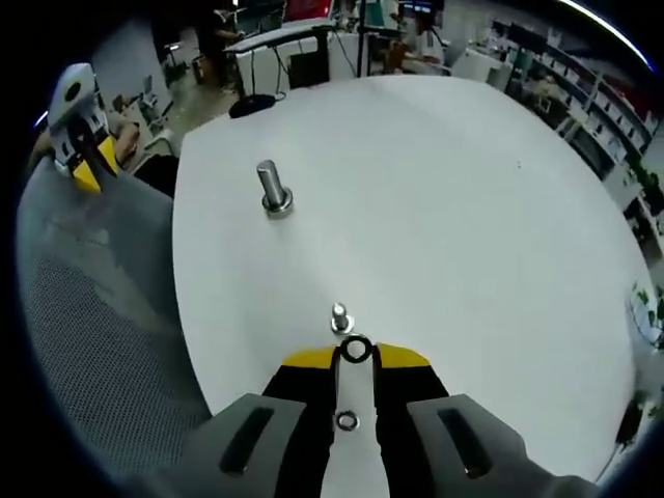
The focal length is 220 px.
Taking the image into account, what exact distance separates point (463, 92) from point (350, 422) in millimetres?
876

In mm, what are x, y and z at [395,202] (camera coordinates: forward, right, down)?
(260, 61, -57)

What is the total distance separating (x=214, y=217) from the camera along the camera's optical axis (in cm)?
25.2

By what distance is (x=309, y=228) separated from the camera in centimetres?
24.1

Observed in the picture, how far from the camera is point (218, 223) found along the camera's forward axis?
0.247m

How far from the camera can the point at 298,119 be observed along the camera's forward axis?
37.0 cm

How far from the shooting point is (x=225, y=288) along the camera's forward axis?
20.4 cm

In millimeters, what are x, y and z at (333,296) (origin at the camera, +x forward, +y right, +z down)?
(204, -12, 44)

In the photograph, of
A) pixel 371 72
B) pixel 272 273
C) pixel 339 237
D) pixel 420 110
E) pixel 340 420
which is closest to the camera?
pixel 340 420

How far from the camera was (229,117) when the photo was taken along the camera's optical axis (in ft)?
1.334

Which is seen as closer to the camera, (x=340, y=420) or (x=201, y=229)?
(x=340, y=420)

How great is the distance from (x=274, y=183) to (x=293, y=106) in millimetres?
325

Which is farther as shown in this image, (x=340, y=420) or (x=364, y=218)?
(x=364, y=218)

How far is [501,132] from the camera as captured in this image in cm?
39.5

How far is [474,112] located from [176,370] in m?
0.787

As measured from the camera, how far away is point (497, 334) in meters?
0.180

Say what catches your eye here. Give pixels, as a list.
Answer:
- stud (338, 317)
- washer (355, 351)

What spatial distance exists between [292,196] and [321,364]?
19.9cm
